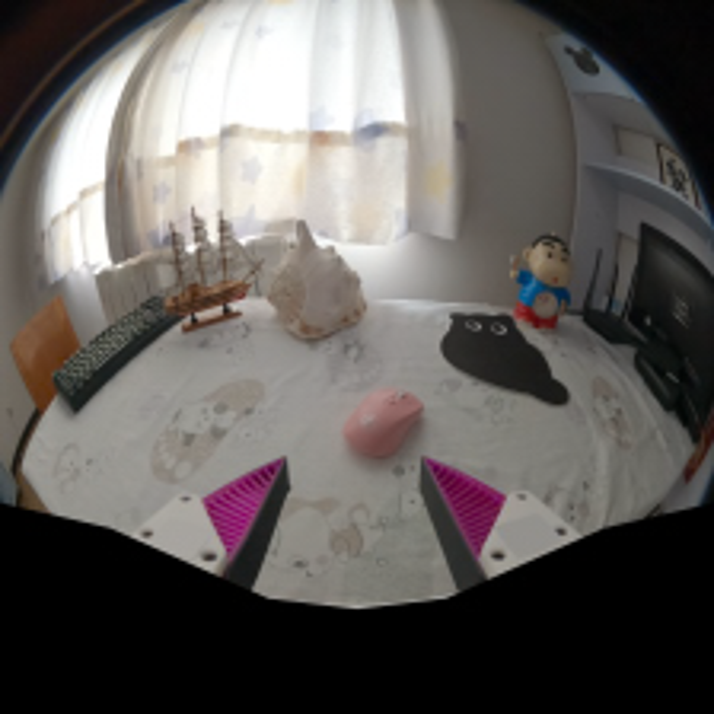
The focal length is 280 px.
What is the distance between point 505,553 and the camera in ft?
0.200

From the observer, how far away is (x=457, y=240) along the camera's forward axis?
0.757 metres

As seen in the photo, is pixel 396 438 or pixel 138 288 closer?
pixel 396 438

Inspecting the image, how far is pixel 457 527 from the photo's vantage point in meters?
0.083

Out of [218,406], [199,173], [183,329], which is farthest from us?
[199,173]

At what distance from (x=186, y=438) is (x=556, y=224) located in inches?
43.18

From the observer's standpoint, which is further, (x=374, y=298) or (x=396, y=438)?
(x=374, y=298)

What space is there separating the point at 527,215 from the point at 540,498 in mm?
826

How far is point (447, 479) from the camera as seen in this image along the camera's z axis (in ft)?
0.399

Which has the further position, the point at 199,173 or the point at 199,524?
the point at 199,173

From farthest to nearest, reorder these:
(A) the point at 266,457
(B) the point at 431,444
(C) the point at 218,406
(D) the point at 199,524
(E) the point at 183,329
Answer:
(E) the point at 183,329, (C) the point at 218,406, (B) the point at 431,444, (A) the point at 266,457, (D) the point at 199,524

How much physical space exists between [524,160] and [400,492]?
93.4 cm

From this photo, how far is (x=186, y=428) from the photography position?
0.291m

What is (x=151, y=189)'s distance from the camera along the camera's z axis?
582 mm

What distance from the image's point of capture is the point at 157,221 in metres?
0.662

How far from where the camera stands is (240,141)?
52.2cm

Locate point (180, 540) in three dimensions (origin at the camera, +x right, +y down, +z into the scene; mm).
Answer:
(-59, 62, 62)

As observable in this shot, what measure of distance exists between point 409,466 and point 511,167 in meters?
0.866

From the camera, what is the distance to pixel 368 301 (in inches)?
24.45

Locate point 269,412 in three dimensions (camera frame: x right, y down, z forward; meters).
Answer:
(-0.109, 0.070, 0.329)

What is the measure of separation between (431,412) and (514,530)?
0.898ft

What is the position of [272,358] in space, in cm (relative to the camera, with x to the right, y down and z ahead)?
(-13.3, 0.4, 42.4)

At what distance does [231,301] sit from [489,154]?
0.807m
